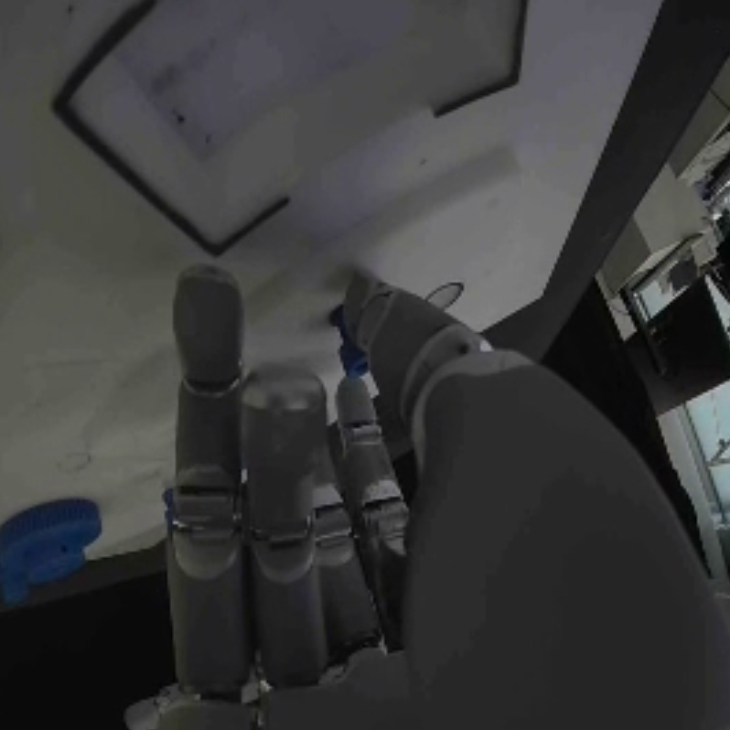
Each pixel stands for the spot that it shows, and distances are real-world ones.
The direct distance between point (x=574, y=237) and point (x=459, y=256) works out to 107 mm.
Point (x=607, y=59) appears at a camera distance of 86 mm.
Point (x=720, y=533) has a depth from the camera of 2535 mm.
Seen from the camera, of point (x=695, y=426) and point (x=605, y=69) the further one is point (x=695, y=426).
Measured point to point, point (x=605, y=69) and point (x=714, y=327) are 1507 mm apart.
